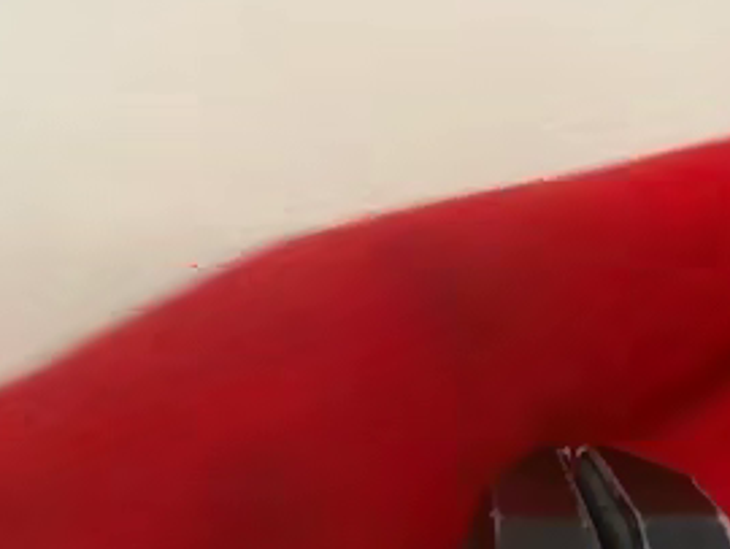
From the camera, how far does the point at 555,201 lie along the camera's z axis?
0.325ft

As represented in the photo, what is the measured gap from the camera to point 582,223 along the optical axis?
0.10 meters

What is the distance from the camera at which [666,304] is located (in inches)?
3.70

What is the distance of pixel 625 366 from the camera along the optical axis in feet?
0.30

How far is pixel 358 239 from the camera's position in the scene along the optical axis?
100mm

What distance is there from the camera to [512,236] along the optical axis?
0.10m

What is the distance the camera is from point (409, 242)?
0.10 metres

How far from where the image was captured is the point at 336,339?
0.303 ft
